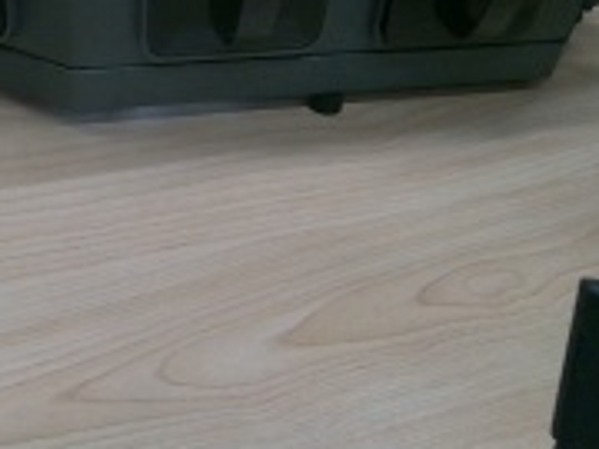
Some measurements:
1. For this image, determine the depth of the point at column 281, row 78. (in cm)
Around 33.0 cm.
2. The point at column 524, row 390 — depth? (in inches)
Around 9.0 in.
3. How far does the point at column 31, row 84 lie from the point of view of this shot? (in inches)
Around 11.5 in.
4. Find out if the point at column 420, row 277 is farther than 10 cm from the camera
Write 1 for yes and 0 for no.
1
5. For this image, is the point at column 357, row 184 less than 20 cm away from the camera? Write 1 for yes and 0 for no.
0
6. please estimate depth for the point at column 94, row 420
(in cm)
Around 18.4 cm.
